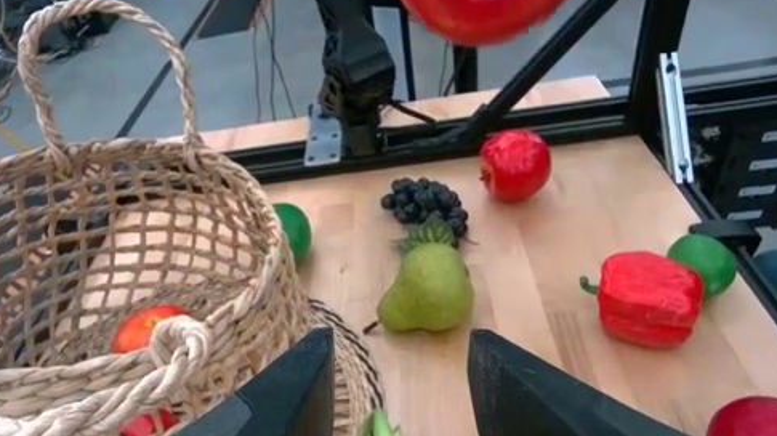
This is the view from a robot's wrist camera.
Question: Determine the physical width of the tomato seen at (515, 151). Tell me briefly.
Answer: About 2.9in across.

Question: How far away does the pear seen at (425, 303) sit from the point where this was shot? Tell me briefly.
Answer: I'd say 18.3in.

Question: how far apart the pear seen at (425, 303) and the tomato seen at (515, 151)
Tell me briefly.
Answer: Somewhere around 9.1in.

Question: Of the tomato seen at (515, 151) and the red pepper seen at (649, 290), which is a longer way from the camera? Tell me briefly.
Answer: The tomato is the more distant one.

